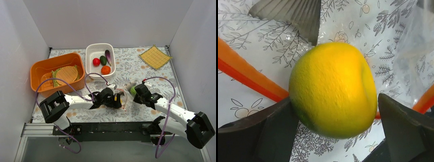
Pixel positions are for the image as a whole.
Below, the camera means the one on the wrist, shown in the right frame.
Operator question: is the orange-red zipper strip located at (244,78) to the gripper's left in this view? yes
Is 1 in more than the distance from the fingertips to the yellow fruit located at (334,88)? no
